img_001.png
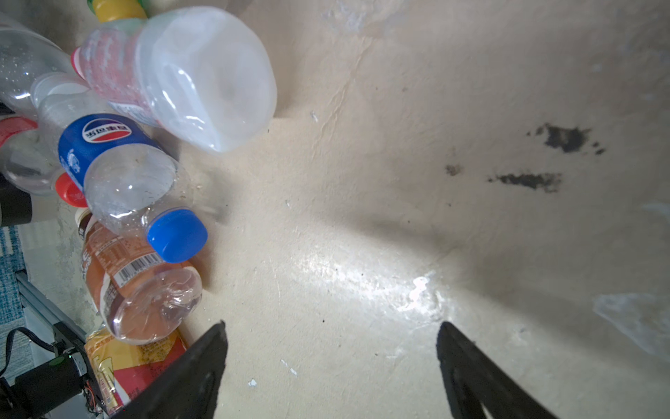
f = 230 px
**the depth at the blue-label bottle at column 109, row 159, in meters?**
0.146 m

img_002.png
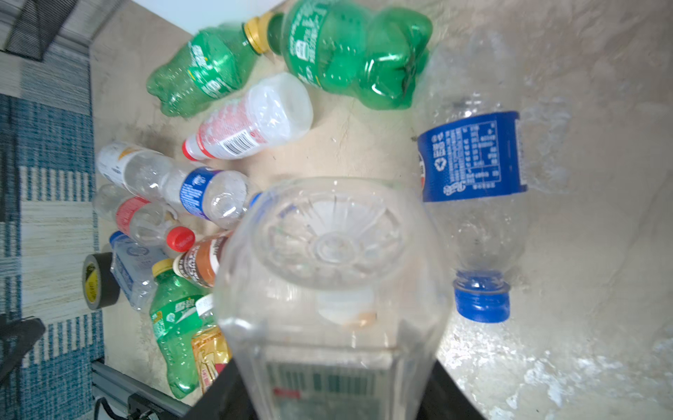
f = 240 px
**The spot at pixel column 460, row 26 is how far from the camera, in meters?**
0.179 m

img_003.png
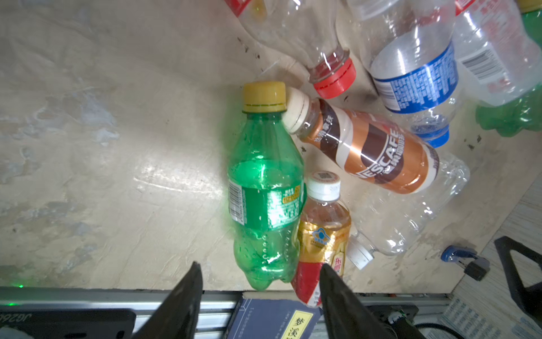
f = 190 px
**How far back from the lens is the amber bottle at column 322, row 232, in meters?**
0.173 m

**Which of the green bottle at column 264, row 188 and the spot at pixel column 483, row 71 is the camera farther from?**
The spot at pixel column 483, row 71

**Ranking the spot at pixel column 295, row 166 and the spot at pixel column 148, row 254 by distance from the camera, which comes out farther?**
The spot at pixel column 148, row 254

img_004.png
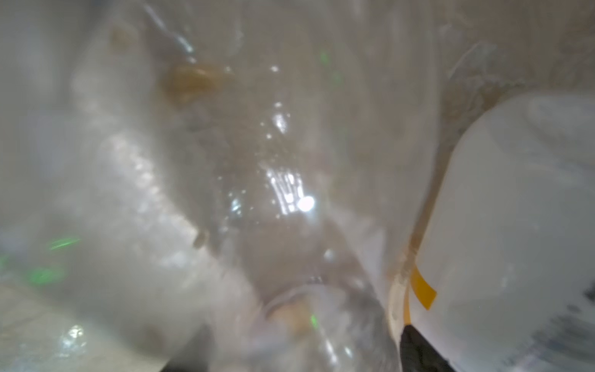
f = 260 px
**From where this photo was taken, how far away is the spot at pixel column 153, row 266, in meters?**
0.099 m

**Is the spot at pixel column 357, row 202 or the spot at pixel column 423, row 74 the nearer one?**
The spot at pixel column 423, row 74

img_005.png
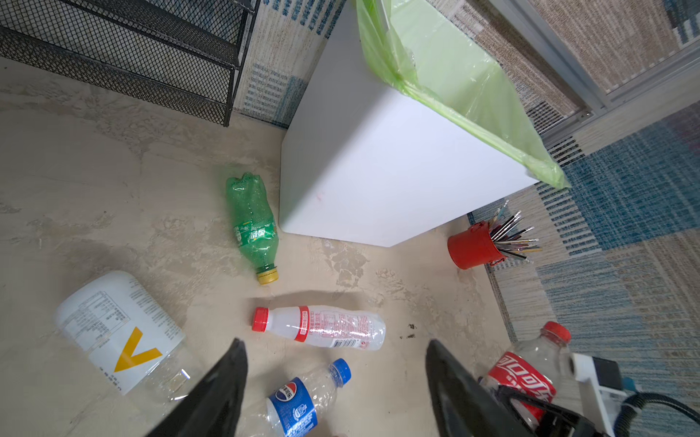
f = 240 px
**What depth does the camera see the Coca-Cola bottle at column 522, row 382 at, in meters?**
0.336 m

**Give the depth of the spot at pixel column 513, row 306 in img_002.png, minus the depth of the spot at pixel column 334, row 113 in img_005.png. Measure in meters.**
-0.125 m

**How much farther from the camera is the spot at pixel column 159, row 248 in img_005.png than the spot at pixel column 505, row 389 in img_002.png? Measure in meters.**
0.169 m

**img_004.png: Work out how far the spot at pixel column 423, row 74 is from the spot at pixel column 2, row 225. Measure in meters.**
0.135 m

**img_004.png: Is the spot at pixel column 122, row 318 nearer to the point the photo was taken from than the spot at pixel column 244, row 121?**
No

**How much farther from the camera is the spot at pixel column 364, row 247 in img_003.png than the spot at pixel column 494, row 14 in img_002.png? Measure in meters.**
0.052 m

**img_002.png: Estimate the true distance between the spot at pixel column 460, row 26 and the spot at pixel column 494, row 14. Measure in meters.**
0.021 m

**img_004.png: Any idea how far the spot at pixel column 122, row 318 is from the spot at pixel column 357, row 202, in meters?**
0.109 m

